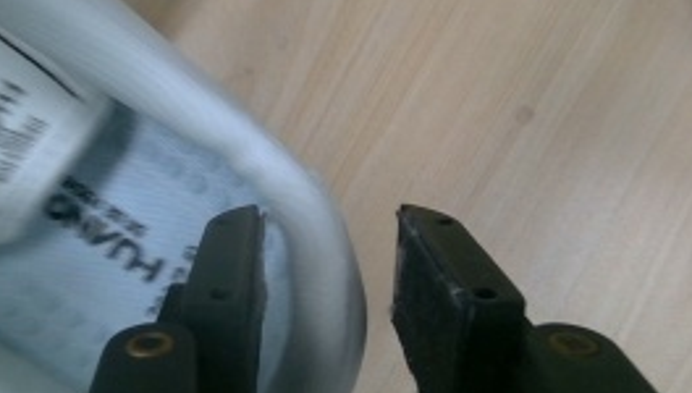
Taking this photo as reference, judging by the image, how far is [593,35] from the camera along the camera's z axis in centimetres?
20.8

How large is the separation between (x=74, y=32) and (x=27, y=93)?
0.05m

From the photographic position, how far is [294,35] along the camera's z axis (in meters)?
0.19

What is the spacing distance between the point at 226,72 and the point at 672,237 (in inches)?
6.35

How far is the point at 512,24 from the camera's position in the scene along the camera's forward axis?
204 millimetres

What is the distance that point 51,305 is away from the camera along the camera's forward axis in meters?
0.15

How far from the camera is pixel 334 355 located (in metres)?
0.11

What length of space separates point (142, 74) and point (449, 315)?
0.205 ft

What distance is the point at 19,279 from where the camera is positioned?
0.491 feet

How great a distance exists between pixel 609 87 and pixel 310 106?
4.05 inches

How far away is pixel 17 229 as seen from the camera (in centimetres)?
14.3

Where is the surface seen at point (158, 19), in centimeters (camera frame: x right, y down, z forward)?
(-6.3, -5.9, 18.6)

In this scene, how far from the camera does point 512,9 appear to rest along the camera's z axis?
0.20 meters

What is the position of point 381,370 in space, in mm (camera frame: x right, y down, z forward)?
(11, 58, 190)

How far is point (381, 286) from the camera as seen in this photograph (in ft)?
0.63

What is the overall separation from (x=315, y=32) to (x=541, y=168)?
0.09 meters

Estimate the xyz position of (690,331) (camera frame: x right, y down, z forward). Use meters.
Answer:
(0.116, 0.046, 0.206)

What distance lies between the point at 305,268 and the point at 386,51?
114mm

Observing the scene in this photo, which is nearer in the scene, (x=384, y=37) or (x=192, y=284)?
(x=192, y=284)

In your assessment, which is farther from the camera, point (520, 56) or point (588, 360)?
point (520, 56)

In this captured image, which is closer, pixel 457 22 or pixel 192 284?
pixel 192 284
